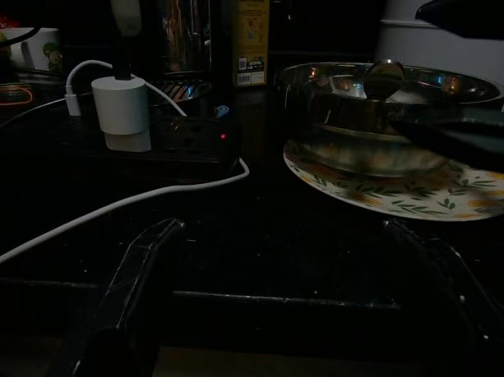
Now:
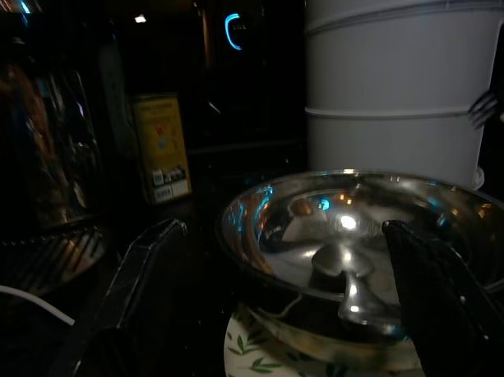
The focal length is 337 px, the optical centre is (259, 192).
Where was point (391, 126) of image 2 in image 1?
[452, 36]
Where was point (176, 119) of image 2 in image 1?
[265, 14]
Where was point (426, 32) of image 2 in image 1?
out of view
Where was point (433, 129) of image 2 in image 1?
[489, 42]
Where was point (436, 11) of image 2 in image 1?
out of view
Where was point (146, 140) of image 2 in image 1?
[239, 29]
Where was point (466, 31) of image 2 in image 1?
out of view
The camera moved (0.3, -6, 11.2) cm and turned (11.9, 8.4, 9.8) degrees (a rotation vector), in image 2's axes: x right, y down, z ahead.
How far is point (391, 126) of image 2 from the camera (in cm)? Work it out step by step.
Same point in image 1: (452, 36)
Lens distortion: small
Without the rotation = (452, 36) rotated by (-11.9, -8.4, -9.8) degrees = (361, 99)
Shift in x = 361 - 391 = -30 px
Pixels from centre = 361 - 259 = 102 px
Depth = (focal length · move right - pixels from centre · move ahead) / shift = (337 · 0.3 - 102 · 11.2) / (-30) = (101.1 - 1142.4) / (-30) = -1041.3 / (-30) = 34.7 cm
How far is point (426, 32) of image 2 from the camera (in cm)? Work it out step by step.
Same point in image 1: out of view, so can't triangulate
Depth by eye ≈ 30.3 cm
